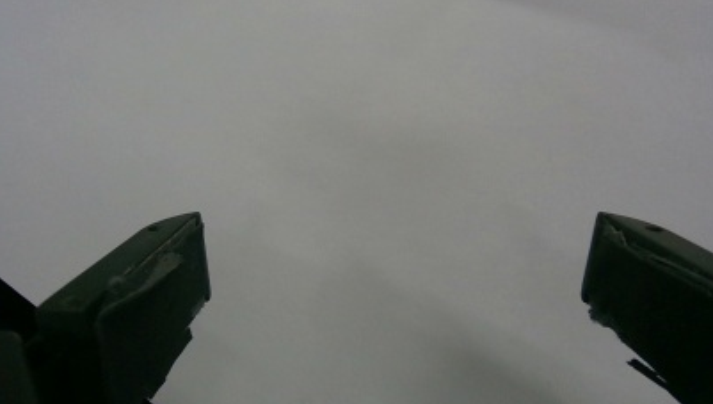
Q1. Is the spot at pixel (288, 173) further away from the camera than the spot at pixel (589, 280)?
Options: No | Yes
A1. Yes

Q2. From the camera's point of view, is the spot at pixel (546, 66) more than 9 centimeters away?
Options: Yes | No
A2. Yes

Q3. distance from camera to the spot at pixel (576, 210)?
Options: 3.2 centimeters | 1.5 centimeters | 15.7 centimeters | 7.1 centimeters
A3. 15.7 centimeters

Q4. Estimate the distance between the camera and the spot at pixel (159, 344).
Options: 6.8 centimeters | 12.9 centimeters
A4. 6.8 centimeters

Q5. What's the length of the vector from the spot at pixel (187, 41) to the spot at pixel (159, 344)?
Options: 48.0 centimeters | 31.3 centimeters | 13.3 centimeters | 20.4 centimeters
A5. 20.4 centimeters

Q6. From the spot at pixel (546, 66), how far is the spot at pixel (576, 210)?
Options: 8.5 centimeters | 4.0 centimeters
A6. 8.5 centimeters

